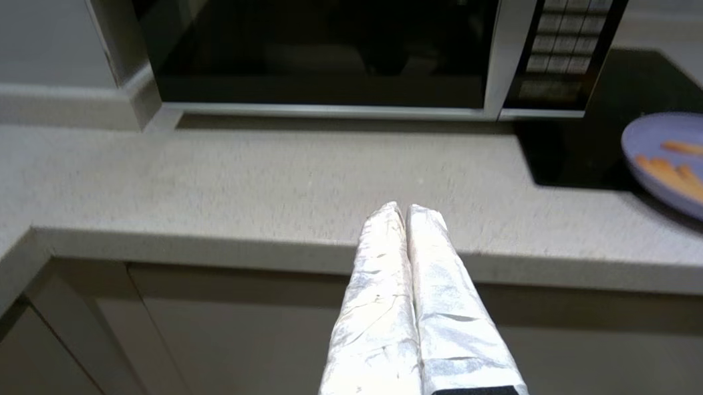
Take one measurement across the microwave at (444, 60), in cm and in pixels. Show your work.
Real span: about 47.7 cm
Edge pixels: (150, 60), (604, 60)
Apparent span = 604 - 150 = 454 px
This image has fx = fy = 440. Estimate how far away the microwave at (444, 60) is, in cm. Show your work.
Distance from the camera = focal length * real span / apparent span = 440 * 47.7 / 454 = 46.2 cm
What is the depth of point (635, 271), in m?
0.37
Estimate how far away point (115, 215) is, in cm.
39.6
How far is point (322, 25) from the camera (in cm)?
43.2
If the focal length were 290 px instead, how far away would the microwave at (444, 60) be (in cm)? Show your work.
Distance from the camera = focal length * real span / apparent span = 290 * 47.7 / 454 = 30.5 cm
